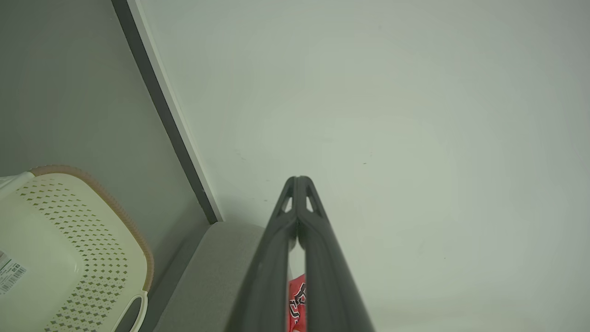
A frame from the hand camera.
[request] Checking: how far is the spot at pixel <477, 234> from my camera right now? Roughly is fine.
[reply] It's roughly 66 centimeters from the lens.
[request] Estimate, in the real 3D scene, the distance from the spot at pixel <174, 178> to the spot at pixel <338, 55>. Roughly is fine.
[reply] That's roughly 58 centimeters.
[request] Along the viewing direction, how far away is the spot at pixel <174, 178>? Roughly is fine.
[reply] Roughly 68 centimeters from the viewpoint.
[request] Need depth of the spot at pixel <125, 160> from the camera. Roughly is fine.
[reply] 52 centimeters or so.
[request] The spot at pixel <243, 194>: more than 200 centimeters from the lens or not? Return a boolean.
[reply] False
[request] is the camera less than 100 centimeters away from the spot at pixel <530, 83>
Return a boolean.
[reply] True
